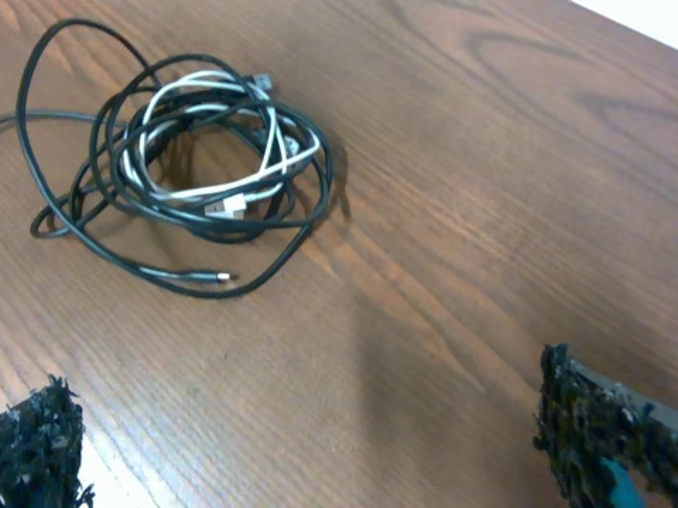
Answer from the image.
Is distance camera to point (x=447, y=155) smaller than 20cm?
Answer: Nope.
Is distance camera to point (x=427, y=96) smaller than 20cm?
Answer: Nope.
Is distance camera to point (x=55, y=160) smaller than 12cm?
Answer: Nope.
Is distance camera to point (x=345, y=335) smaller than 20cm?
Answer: Nope.
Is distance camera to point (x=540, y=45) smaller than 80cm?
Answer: Yep.
